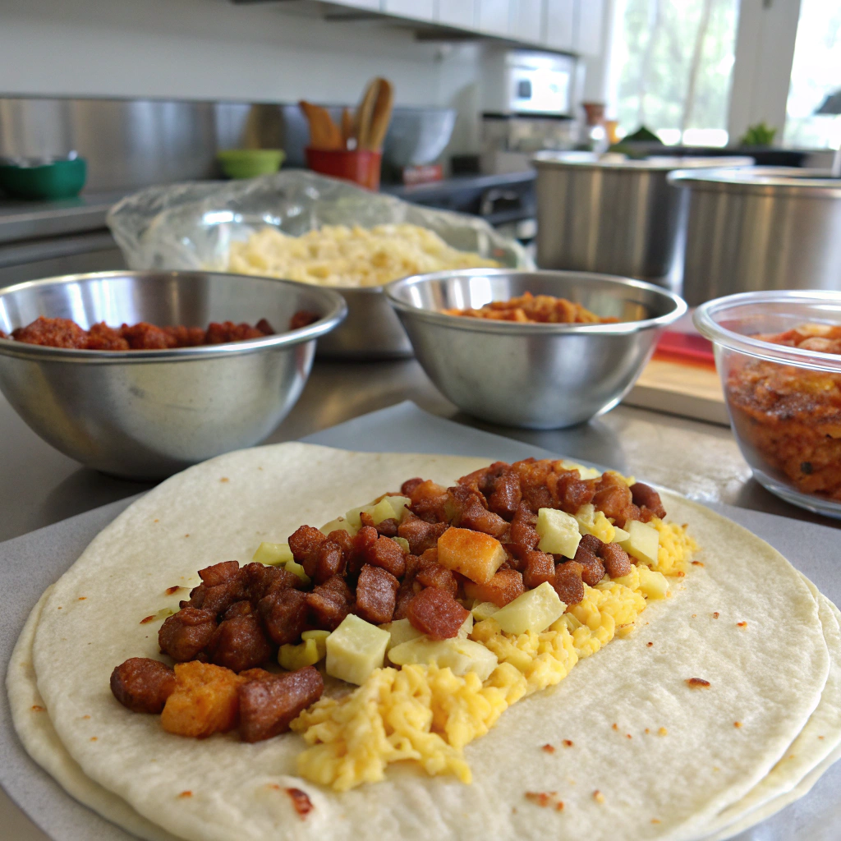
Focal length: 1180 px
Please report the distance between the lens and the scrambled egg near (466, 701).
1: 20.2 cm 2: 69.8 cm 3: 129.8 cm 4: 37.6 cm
4: 37.6 cm
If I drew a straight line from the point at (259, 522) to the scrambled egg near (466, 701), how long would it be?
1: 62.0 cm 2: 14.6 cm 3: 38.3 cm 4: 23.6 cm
2: 14.6 cm
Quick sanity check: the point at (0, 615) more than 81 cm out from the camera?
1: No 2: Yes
1: No
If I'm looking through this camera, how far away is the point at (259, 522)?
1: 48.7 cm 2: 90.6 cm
1: 48.7 cm
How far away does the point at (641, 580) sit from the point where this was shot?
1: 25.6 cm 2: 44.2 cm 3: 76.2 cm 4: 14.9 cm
2: 44.2 cm
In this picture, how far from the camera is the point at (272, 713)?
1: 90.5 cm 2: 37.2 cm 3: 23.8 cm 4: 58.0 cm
2: 37.2 cm
